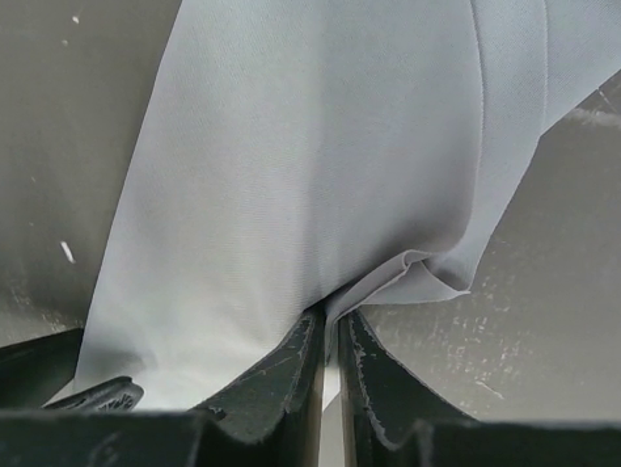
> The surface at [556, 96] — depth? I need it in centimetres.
9.9
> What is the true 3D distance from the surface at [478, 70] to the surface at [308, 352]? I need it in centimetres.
6.5
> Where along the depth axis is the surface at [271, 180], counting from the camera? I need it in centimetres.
12.3
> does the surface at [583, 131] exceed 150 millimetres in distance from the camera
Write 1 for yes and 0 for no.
0
